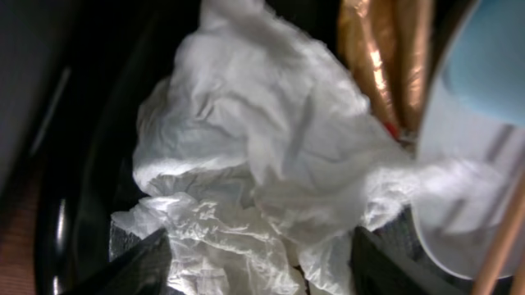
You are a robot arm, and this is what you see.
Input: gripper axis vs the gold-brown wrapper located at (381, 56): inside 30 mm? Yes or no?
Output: no
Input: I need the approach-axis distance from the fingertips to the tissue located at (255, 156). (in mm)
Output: 16
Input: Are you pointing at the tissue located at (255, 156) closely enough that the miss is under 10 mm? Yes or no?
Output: no
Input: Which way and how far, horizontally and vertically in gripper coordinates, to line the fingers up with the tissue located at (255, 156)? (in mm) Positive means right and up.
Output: [-2, 26]
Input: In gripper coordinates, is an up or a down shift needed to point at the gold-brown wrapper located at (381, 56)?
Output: up
